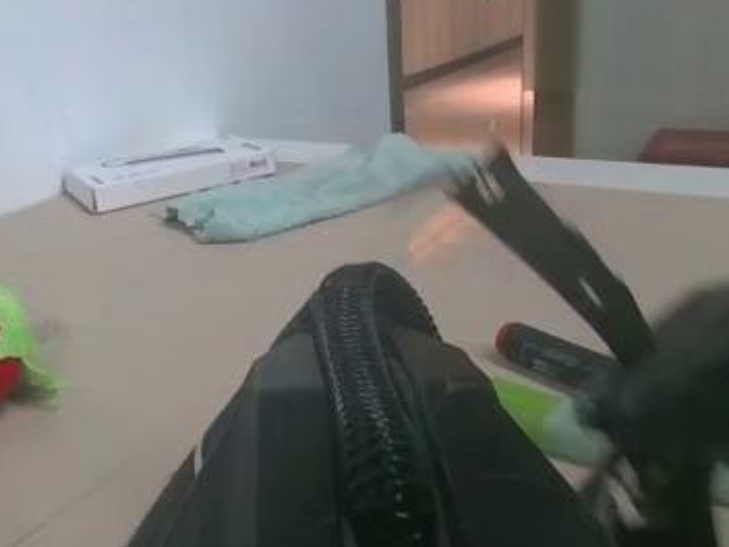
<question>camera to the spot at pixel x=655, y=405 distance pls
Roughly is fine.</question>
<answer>129 millimetres, roughly.</answer>
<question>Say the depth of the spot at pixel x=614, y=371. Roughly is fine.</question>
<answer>That's 140 millimetres.</answer>
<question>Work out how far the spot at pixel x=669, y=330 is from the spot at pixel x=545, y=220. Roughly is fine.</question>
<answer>Roughly 28 millimetres.</answer>
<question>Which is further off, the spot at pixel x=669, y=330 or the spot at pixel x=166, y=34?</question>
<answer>I'd go with the spot at pixel x=166, y=34.</answer>
